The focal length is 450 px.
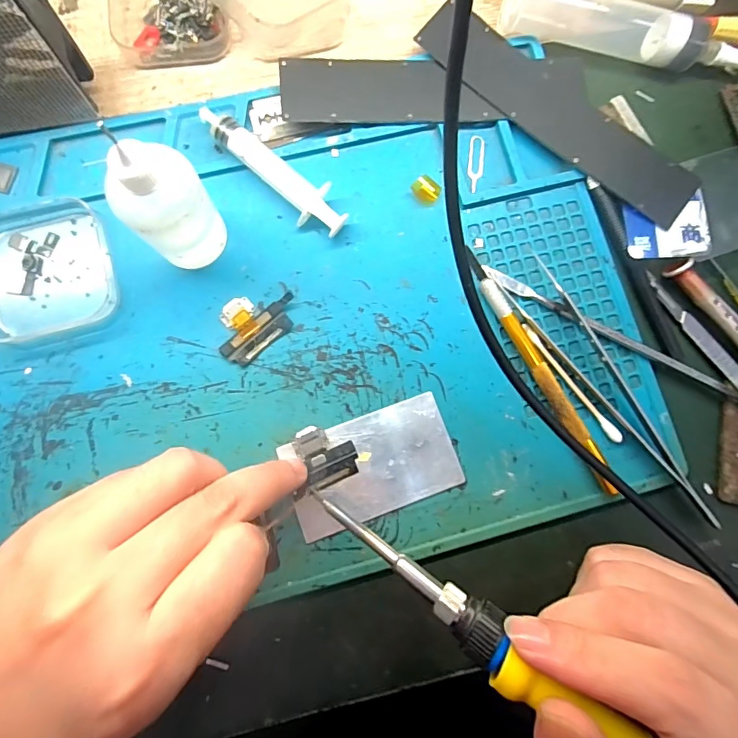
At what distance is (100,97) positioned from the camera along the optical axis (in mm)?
218

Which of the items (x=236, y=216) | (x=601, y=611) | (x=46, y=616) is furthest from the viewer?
(x=236, y=216)

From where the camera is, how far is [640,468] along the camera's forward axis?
232 millimetres

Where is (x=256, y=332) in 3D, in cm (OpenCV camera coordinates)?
(-5.6, -1.9, 21.7)

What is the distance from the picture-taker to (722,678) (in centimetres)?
15.4

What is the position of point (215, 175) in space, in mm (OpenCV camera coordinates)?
(-81, -101, 218)

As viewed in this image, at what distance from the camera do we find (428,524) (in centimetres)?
22.3

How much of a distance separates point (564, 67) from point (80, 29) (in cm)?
26.8

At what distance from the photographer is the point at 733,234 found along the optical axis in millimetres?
244

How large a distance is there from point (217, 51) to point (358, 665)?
1.037 feet

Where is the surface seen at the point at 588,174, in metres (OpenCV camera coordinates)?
(0.116, -0.105, 0.237)

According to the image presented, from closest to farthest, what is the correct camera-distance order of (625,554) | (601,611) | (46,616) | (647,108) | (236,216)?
(46,616)
(601,611)
(625,554)
(236,216)
(647,108)

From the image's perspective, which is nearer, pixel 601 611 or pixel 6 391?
pixel 601 611

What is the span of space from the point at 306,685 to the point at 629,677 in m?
0.14

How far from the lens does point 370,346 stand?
224 mm

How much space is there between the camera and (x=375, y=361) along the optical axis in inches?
8.83

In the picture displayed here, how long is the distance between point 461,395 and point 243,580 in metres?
0.13

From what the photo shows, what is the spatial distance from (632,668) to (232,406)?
0.17 metres

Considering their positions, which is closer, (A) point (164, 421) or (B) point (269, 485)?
(B) point (269, 485)

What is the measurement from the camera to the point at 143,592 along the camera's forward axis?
13.6cm

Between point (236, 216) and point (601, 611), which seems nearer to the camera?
point (601, 611)

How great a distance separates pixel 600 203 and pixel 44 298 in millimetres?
288

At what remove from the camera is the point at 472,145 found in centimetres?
23.4
